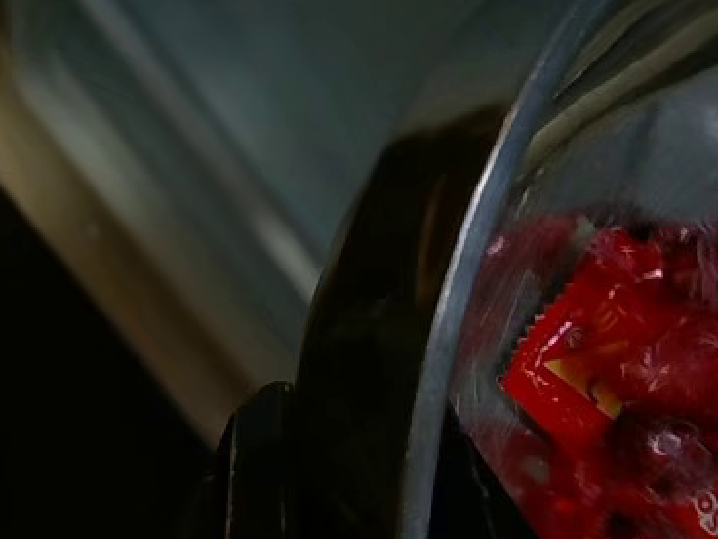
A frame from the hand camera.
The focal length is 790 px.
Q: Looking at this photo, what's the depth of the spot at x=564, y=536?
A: Along the camera's viewing axis, the spot at x=564, y=536 is 162 mm out.
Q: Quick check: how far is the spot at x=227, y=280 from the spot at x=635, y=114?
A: distance from the spot at x=227, y=280 to the spot at x=635, y=114 is roughly 376 mm
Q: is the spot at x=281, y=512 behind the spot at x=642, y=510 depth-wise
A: No
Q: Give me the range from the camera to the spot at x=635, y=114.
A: The image puts the spot at x=635, y=114 at a depth of 151 mm.
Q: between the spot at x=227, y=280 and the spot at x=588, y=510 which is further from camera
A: Comparing the spot at x=588, y=510 and the spot at x=227, y=280, the more distant object is the spot at x=227, y=280.
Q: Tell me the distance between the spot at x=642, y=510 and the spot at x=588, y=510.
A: The distance of the spot at x=642, y=510 from the spot at x=588, y=510 is about 11 mm.
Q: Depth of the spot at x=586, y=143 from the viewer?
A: From the lens, the spot at x=586, y=143 is about 148 mm away.
